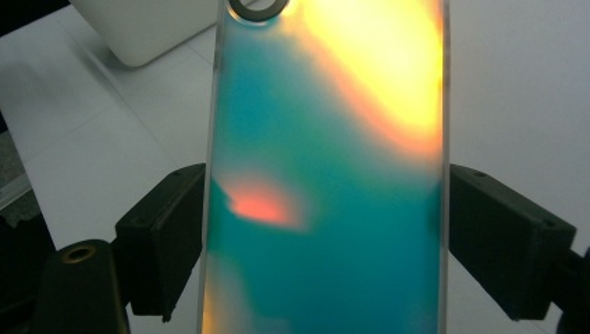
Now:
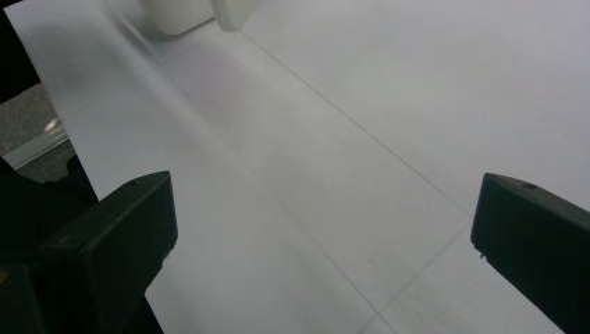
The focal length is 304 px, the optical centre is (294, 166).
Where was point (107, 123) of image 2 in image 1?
[69, 162]
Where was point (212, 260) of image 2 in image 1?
hidden
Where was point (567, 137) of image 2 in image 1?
[533, 148]
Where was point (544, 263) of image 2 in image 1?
on the gripper
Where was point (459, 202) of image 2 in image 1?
hidden
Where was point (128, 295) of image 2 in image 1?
on the gripper
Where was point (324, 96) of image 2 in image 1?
hidden
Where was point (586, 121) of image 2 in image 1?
[552, 130]
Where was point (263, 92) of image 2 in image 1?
hidden
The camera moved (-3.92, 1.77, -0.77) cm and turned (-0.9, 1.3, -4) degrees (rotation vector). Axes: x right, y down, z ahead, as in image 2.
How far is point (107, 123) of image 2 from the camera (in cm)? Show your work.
Match in image 1: (69, 162)
Lens distortion: small
With the camera's turn undone = (69, 162) rotated by (0.9, -1.3, 4) degrees = (59, 141)
Parallax in x = 59 − 107 = -48 px
Pixels from centre = 59 − 294 = -235 px
Depth = (focal length × move right − pixels from centre × move ahead) / parallax = (304 × (-3.92) − (-235) × (-0.77)) / (-48) = (-1191.68 − 180.95) / (-48) = -1372.63 / (-48) = 28.6 cm
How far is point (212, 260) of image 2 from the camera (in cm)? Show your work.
Match in image 1: hidden, so can't triangulate
Depth by eye ≈ 20.7 cm
